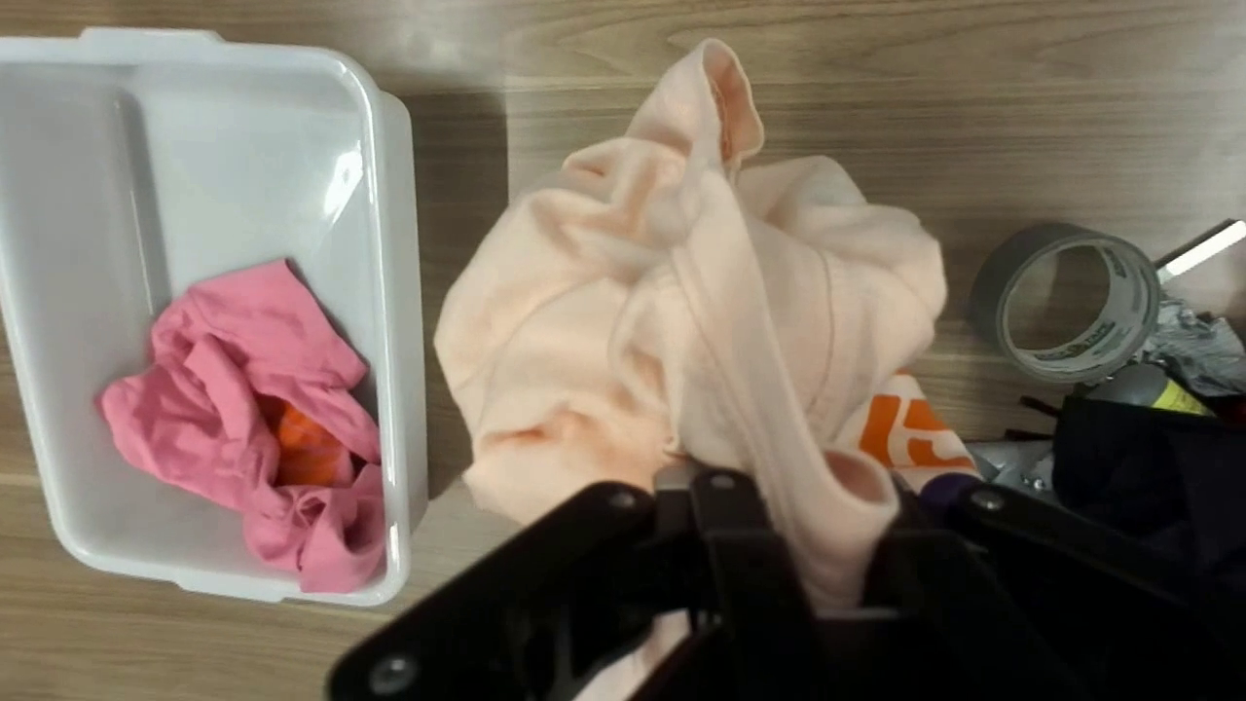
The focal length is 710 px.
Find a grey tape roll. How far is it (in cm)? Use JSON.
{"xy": [1092, 356], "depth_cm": 42.5}
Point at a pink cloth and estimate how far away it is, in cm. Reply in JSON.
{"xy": [244, 339], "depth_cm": 54.0}
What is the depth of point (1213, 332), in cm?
42.9
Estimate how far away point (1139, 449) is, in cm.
41.7
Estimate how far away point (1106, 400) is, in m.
0.438
